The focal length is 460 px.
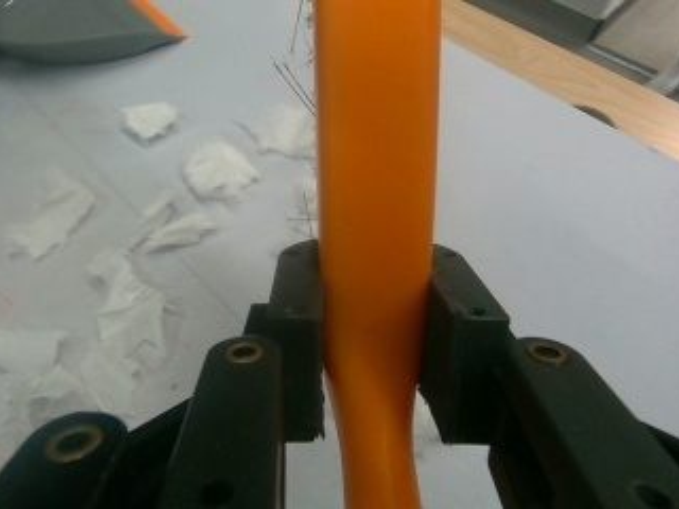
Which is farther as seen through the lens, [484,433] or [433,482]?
[433,482]

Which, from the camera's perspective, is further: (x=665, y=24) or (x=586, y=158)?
(x=665, y=24)

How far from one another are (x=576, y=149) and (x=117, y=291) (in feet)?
1.05

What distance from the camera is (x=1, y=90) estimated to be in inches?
13.71

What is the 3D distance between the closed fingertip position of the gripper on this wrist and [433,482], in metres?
0.14

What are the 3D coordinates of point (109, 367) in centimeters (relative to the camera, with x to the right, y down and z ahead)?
(-11.7, 5.8, 23.0)

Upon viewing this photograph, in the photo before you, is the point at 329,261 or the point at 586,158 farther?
the point at 586,158

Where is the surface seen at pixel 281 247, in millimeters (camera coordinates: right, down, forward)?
(-35, -5, 278)

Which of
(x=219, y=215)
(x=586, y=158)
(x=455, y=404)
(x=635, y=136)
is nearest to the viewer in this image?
(x=455, y=404)

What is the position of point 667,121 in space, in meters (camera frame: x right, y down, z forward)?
(0.274, -0.111, 0.391)

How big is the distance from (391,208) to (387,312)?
0.02 m

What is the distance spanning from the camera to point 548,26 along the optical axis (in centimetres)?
157.4

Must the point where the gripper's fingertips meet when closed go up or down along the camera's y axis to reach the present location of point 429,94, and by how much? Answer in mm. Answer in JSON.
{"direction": "up", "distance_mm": 34}

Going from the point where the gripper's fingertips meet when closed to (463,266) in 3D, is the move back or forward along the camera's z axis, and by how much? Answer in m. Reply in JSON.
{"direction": "back", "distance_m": 0.018}

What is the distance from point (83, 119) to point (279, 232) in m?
0.18

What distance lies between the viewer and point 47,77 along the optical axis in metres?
0.36

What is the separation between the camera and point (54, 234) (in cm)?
27.5

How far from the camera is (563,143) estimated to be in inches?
13.29

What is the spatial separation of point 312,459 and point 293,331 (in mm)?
162

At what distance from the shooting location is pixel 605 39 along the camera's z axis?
5.049 feet

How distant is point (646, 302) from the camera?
0.27m

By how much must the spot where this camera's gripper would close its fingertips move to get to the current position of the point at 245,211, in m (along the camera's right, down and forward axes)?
(-0.066, -0.034, 0.179)

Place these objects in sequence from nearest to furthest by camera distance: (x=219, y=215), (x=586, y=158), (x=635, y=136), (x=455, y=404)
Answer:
(x=455, y=404), (x=219, y=215), (x=586, y=158), (x=635, y=136)

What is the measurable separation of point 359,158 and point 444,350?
3.7cm

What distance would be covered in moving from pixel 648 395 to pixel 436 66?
0.23 m

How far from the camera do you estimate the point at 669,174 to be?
0.33 metres

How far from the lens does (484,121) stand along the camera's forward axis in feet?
1.14
